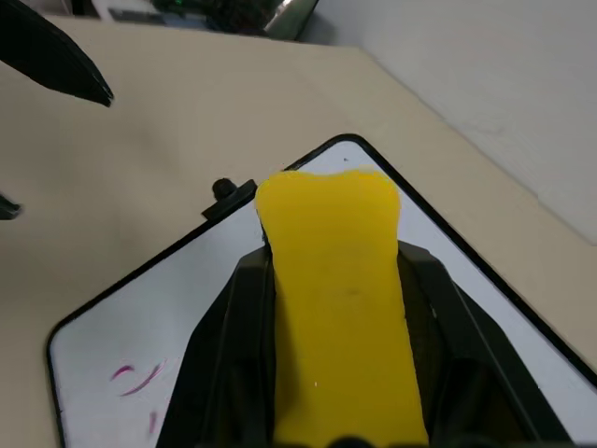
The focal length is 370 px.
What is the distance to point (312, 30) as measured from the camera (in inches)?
30.24

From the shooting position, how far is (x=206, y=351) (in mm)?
65

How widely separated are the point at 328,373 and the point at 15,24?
0.556 feet

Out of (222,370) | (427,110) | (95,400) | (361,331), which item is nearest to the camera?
(222,370)

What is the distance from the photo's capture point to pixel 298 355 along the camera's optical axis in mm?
82

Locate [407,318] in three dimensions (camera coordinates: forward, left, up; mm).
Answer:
(83, -25, -21)

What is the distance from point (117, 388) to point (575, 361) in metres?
0.177

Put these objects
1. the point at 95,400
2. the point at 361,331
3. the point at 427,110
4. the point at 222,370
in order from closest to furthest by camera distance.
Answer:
the point at 222,370 → the point at 361,331 → the point at 95,400 → the point at 427,110

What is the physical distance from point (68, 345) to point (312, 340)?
0.148 m

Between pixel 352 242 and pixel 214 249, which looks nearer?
pixel 352 242

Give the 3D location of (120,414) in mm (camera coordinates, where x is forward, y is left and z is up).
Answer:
(157, 76, -82)

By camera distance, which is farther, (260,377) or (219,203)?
(219,203)

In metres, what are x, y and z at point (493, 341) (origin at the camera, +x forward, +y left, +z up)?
(0.065, -0.035, -0.021)

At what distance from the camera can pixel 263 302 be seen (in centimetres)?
7.5

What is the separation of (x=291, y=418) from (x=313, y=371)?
1.0cm

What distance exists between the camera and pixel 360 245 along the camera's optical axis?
9.2 cm

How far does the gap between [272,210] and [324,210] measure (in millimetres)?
14

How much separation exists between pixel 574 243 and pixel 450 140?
205mm

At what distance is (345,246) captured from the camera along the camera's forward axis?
9.2 cm

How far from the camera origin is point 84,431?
0.510ft

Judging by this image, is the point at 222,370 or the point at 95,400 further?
the point at 95,400

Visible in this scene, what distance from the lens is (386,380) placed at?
79mm

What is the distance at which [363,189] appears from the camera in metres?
0.099
